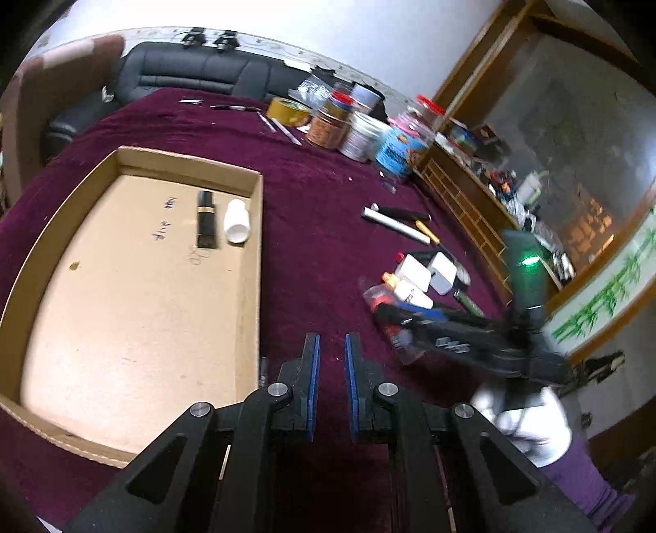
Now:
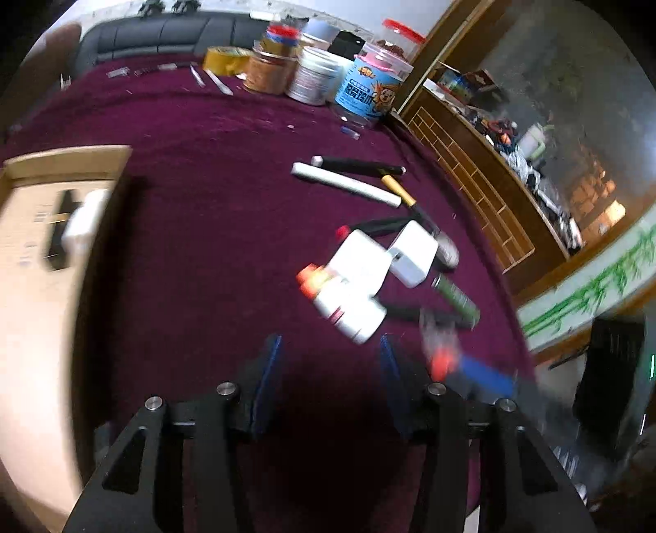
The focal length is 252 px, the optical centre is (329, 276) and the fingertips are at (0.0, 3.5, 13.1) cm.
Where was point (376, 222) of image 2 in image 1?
[416, 252]
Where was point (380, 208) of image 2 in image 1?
[417, 244]
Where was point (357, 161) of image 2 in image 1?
[398, 209]
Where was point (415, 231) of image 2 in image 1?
[442, 258]
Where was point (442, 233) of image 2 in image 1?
[458, 263]
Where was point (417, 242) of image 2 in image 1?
[444, 265]
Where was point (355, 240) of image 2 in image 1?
[410, 260]
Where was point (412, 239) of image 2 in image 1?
[442, 264]
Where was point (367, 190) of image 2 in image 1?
[409, 231]
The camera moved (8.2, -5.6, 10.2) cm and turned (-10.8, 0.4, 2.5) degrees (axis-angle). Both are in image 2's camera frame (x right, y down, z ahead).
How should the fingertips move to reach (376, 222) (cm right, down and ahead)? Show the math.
Match in image 1: (416, 252)
Lens distortion: too large to triangulate
Estimated depth ≈ 25.7 cm
Right of the camera ≈ 4.9 cm
Down from the camera ≈ -5.7 cm
From the fingertips = (right, down, depth) − fingertips = (4.9, -5.7, 25.7) − (0.0, 3.5, 13.1) = (4.9, -9.2, 12.6) cm
Between the fingers? no
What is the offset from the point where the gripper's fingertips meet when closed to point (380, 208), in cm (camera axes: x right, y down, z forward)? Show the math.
Match in image 1: (417, 244)
Lens distortion: too large to triangulate
Estimated depth ≈ 29.6 cm
Right of the camera ≈ 6.3 cm
Down from the camera ≈ -8.4 cm
From the fingertips = (right, down, depth) − fingertips = (6.3, -8.4, 29.6) − (0.0, 3.5, 13.1) = (6.3, -11.9, 16.5) cm
Between the fingers? no
